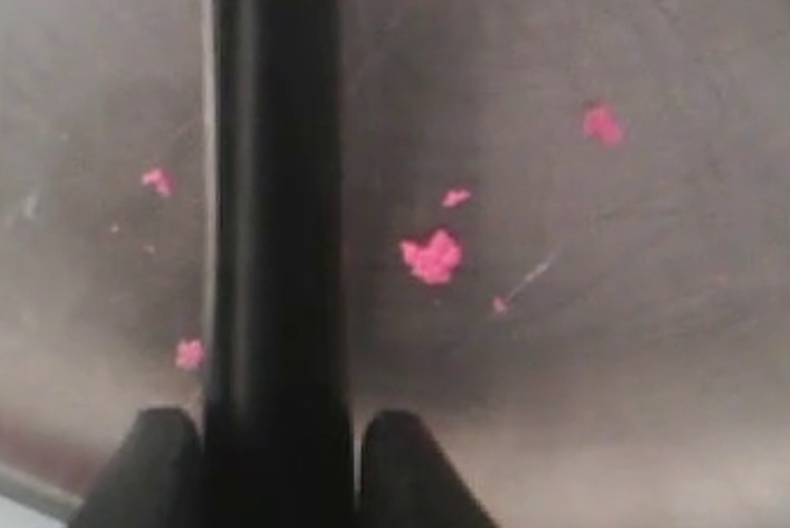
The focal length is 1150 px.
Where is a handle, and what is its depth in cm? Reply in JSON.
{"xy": [282, 522], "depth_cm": 10.0}
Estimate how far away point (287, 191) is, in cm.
12.0
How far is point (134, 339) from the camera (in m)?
0.135
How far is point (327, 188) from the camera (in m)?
0.122
